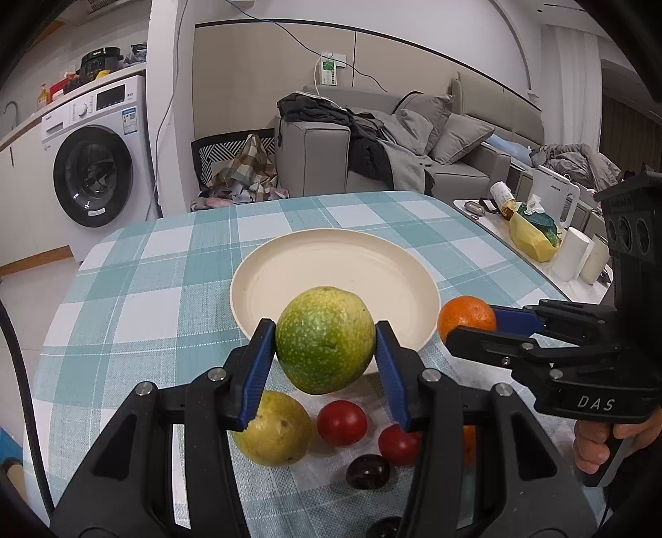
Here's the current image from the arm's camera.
What's the camera depth reading for the speckled green fruit at (325, 339)? (Unit: centimeters)
Answer:
10 centimeters
What's the camera depth reading for pixel (200, 294)? (Unit: centimeters)
Answer:
24 centimeters
What's the camera depth reading for pixel (313, 164)? (Unit: centimeters)
Answer:
92 centimeters
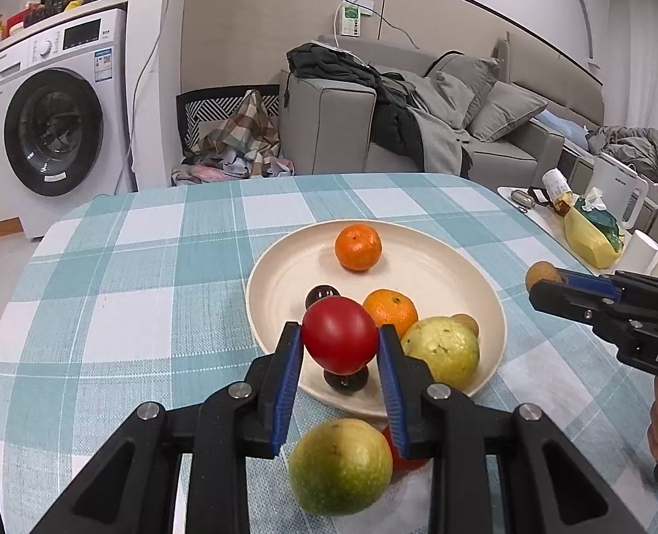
What's the camera depth reading for the green guava at (441, 351)? (Unit: centimeters)
Answer:
16 centimeters
What's the camera depth reading for pixel (182, 23)? (Unit: centimeters)
Answer:
99 centimeters
What's the camera depth reading for the red tomato at (340, 335)? (Unit: centimeters)
Answer:
11 centimeters
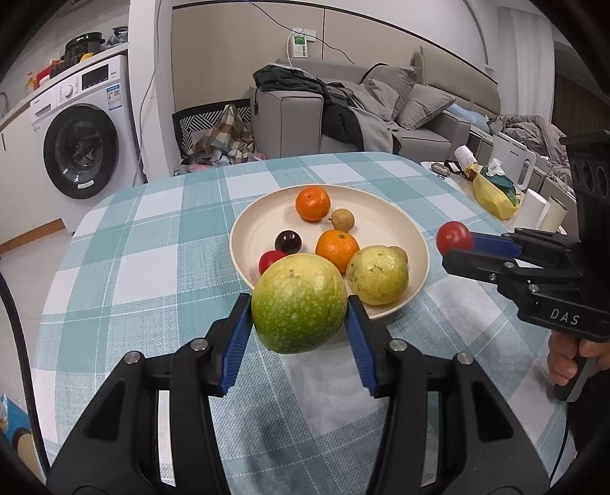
What's the camera depth reading for the yellow bag at (494, 192)? (Unit: centimeters)
Answer:
47 centimeters
What's the camera depth reading for the grey sofa at (290, 123)? (Unit: centimeters)
Answer:
86 centimeters
What's the camera depth reading for the large green-yellow fruit at (299, 303)? (Unit: centimeters)
Answer:
9 centimeters
